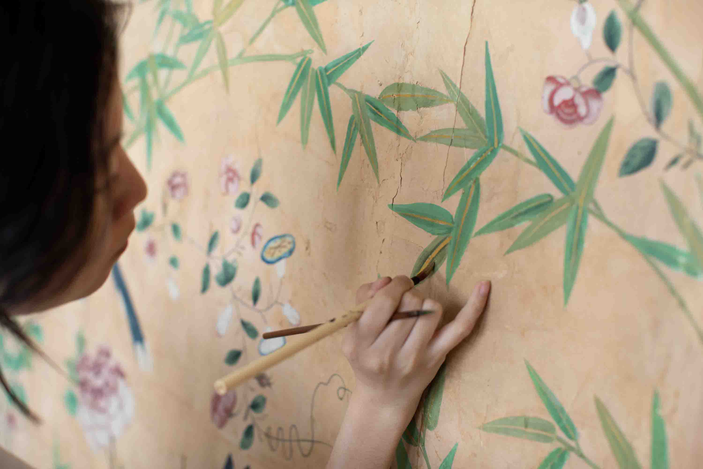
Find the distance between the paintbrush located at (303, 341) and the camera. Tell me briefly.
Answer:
Close to 53.3 centimetres.
